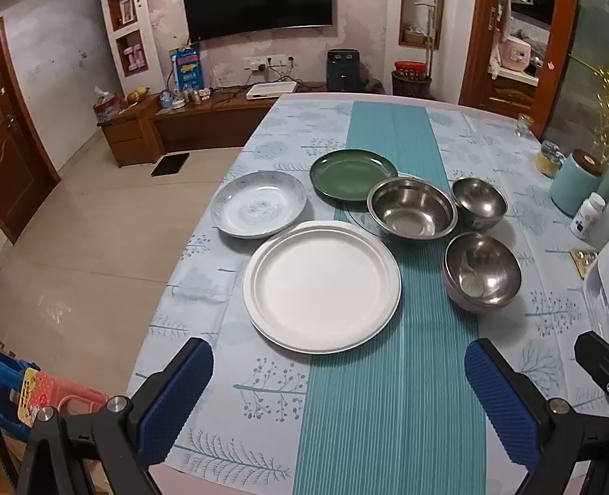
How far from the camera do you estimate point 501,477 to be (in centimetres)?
21.7

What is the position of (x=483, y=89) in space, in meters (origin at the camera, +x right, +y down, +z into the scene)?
(0.972, -0.905, 1.289)

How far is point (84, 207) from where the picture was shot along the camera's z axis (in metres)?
1.95

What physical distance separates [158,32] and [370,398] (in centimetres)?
271.6

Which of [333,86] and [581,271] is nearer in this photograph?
[581,271]

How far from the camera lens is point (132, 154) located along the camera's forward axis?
84.48 inches

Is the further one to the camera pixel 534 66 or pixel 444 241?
pixel 534 66

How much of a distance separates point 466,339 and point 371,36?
2064 mm

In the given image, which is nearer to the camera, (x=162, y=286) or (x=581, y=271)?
(x=581, y=271)

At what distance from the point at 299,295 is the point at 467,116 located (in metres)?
0.80

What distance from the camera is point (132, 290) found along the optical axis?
138.3 centimetres

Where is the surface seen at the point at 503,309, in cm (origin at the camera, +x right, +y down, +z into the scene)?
(29.2, 9.1, 36.8)

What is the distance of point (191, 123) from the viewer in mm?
2014

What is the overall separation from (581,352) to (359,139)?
678mm

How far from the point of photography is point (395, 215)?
50.6 cm

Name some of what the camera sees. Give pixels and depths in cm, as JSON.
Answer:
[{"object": "smaller steel bowl", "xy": [478, 202], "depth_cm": 47.2}, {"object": "counter", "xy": [250, 394], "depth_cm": 33.5}, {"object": "dark green plate", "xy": [344, 175], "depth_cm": 59.2}, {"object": "pale blue patterned plate", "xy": [259, 202], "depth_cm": 55.6}, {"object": "big white plate", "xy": [321, 285], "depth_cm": 42.9}, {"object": "wide steel bowl", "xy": [412, 210], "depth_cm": 50.6}]

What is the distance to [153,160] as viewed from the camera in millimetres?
2174

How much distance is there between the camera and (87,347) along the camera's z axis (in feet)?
3.87
